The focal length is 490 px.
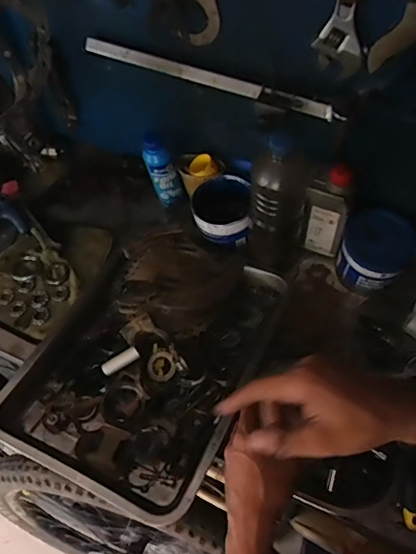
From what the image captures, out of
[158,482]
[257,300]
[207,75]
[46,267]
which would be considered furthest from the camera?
[46,267]

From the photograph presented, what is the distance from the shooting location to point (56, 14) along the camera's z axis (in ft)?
2.414

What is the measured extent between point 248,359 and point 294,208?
0.223 meters

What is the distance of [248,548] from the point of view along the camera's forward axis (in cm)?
44.9

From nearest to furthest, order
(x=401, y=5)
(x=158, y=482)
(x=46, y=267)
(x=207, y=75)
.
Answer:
(x=401, y=5) < (x=158, y=482) < (x=207, y=75) < (x=46, y=267)

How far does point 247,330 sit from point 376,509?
288mm

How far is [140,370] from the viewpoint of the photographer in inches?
26.79

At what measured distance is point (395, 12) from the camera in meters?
0.539

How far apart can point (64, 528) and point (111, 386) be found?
73.3cm

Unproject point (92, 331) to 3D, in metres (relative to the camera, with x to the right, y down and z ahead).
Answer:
(-0.184, 0.088, 0.784)

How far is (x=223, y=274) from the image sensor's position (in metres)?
0.750

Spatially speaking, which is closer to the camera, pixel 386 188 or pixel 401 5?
pixel 401 5

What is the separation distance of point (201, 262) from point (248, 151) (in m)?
0.187

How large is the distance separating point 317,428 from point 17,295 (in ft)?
1.953

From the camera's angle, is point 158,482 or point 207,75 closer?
point 158,482

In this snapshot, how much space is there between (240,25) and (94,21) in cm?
23.7

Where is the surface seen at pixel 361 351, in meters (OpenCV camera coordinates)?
(0.216, 0.105, 0.685)

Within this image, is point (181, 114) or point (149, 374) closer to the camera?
point (149, 374)

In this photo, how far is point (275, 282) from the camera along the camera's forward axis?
2.497 feet

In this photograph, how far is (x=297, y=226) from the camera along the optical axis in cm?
71.5

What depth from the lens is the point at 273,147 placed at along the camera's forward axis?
57.8 cm

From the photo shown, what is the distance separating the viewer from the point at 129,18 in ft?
2.241

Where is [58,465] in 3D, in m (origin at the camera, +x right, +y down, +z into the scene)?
(-0.180, 0.228, 0.589)
